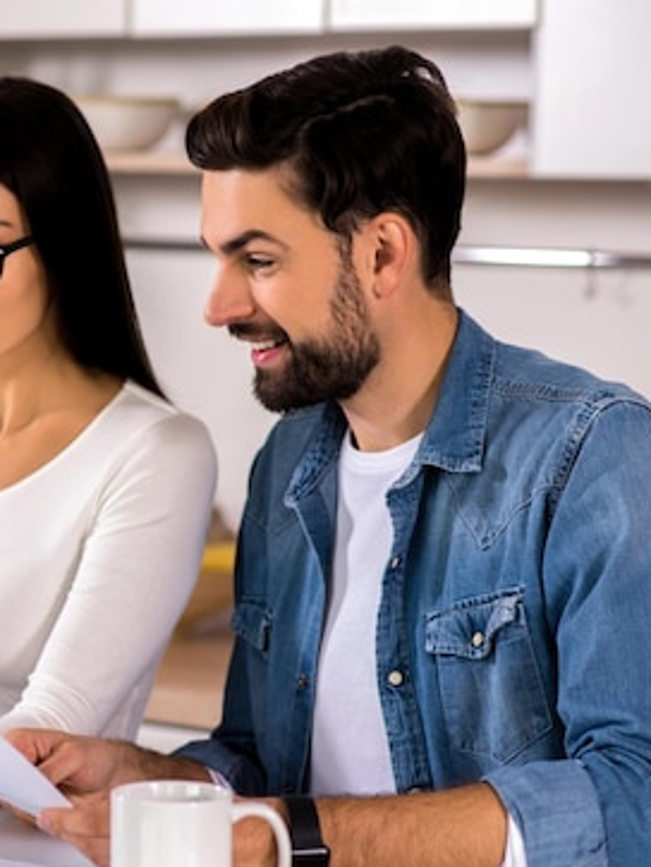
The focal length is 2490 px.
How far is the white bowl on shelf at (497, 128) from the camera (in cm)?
357.4
